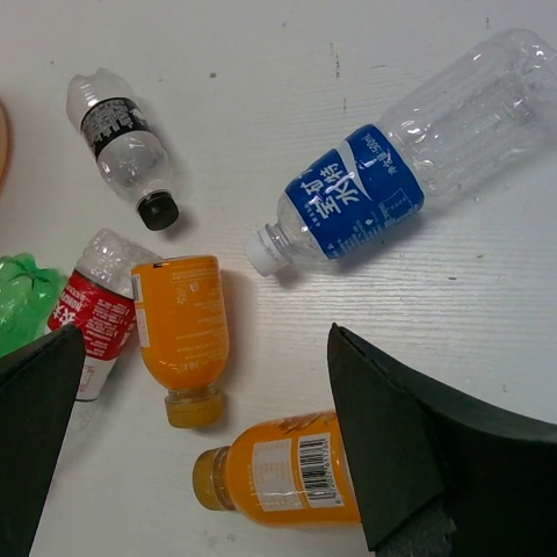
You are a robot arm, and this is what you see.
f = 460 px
Would the blue-labelled bottle @ <485, 113> survive a crop that discards the right half of the image? Return JSON. Answer: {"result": "no"}
To put the orange bottle @ <284, 475> on the opposite side of the blue-labelled bottle @ <485, 113> in the camera's view, should it be moved right or left? Return JSON. Answer: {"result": "right"}
If a horizontal line swept down the image from its top edge, which would it touch first, the orange bottle @ <284, 475> or the white cap @ <263, 254>? Return JSON. Answer: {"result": "the white cap"}
